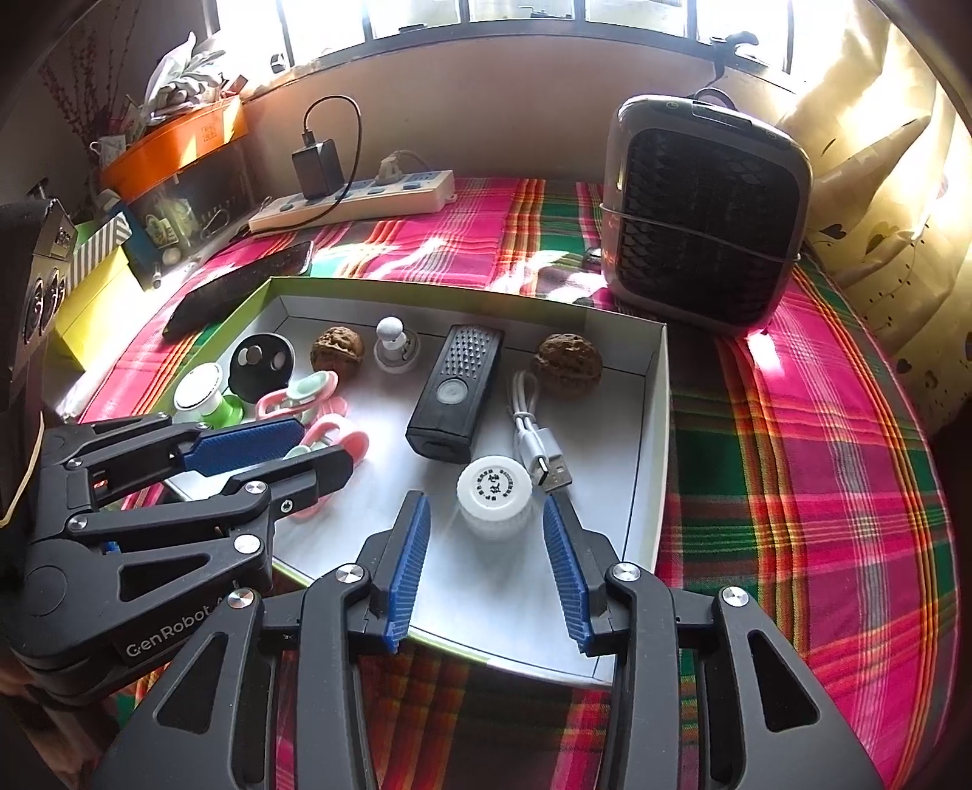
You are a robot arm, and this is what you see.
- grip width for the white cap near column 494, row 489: 25 millimetres
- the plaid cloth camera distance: 134 millimetres
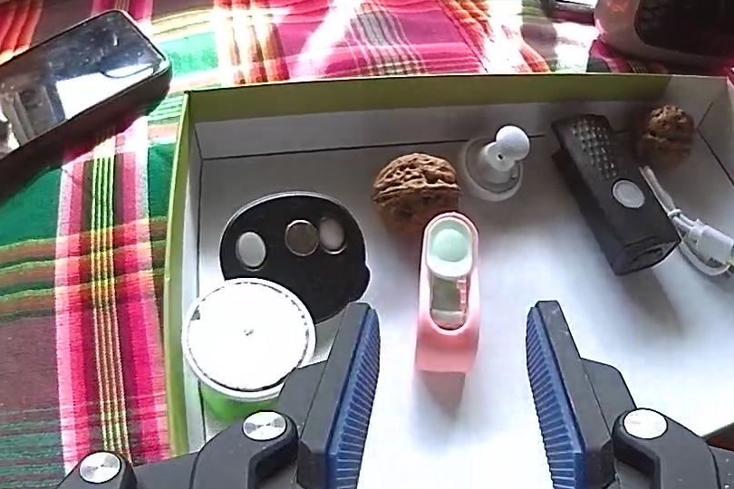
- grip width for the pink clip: 17 millimetres
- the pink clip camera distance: 155 millimetres
